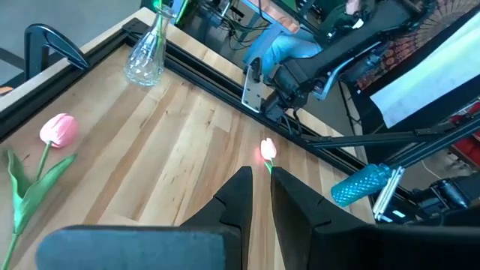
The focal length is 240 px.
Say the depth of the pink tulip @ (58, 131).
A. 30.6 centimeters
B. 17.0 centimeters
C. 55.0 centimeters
A. 30.6 centimeters
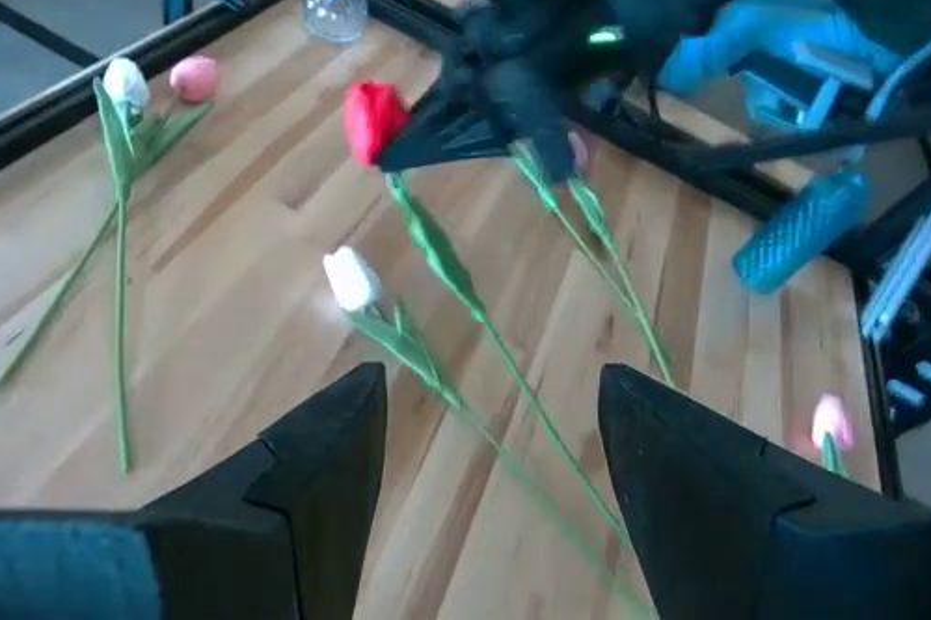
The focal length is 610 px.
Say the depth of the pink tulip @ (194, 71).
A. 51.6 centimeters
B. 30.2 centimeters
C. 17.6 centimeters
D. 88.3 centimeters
A. 51.6 centimeters
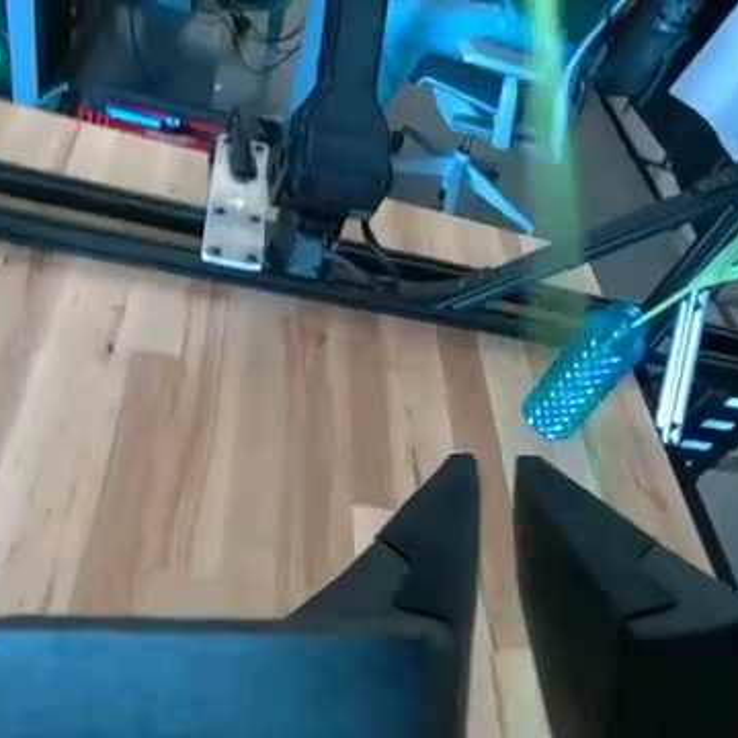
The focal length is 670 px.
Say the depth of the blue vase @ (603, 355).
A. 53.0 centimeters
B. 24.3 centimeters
A. 53.0 centimeters
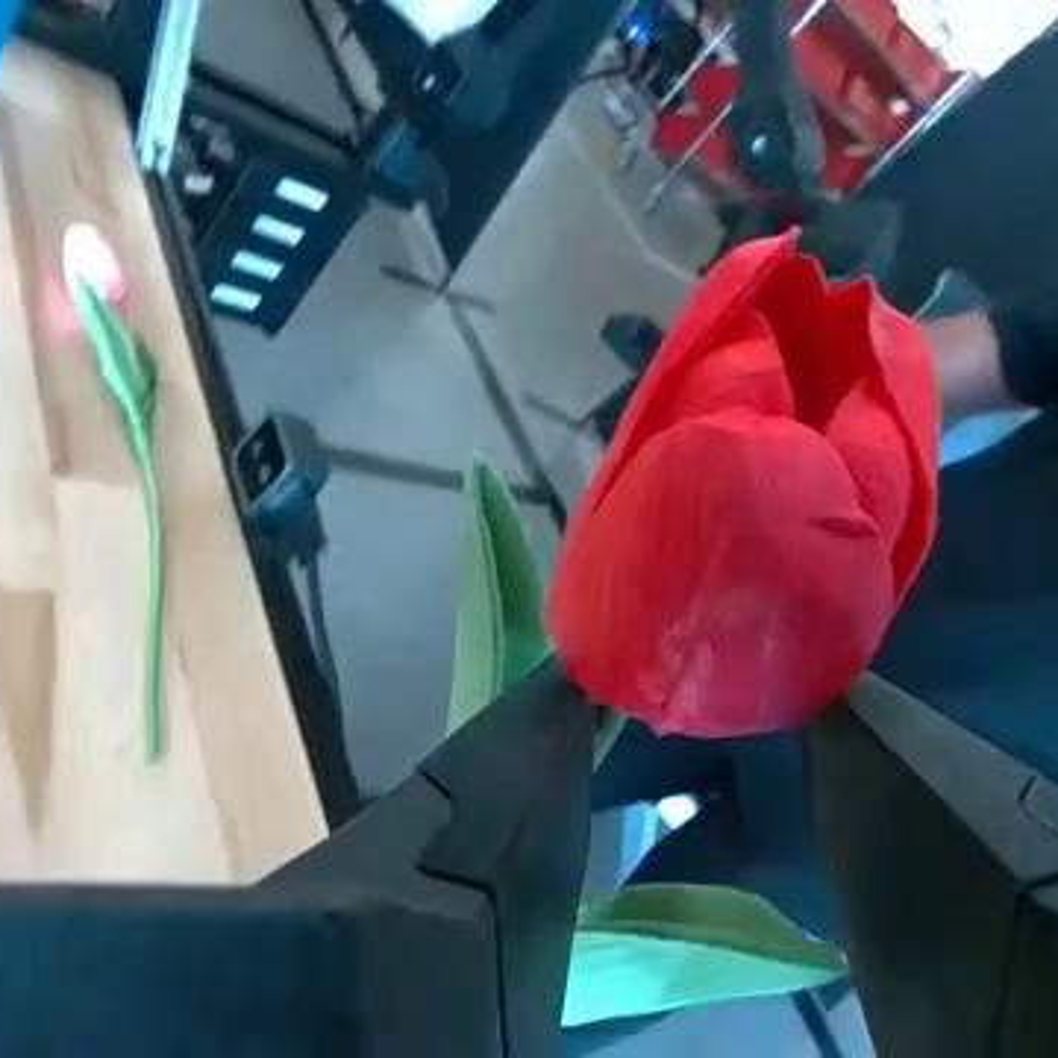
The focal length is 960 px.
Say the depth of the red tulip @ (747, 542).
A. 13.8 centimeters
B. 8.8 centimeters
B. 8.8 centimeters
